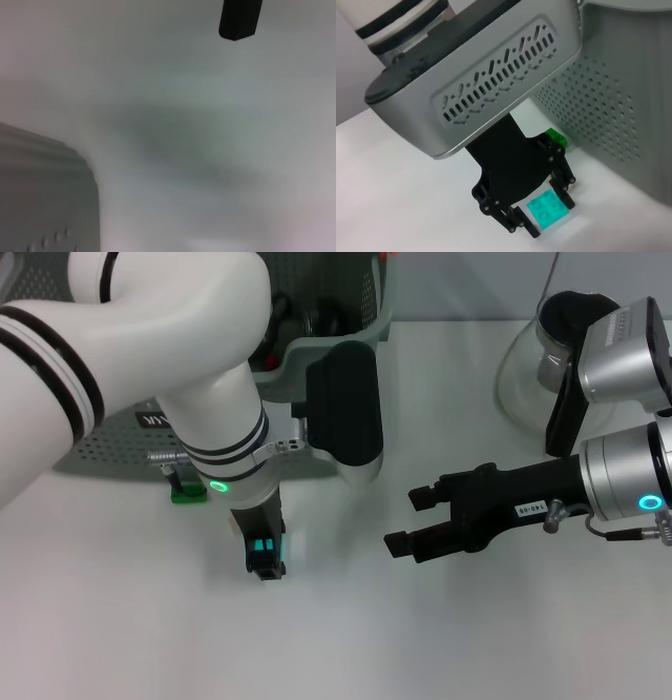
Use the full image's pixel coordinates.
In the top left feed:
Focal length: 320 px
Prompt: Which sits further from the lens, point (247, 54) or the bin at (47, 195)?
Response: point (247, 54)

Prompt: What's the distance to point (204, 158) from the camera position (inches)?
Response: About 7.6 inches from the camera.

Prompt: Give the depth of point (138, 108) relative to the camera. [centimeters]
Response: Around 20.3 centimeters.

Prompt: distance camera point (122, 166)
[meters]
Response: 0.199 meters.

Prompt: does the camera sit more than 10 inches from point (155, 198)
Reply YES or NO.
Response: NO

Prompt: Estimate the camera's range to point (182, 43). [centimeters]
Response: About 20.4 centimeters.

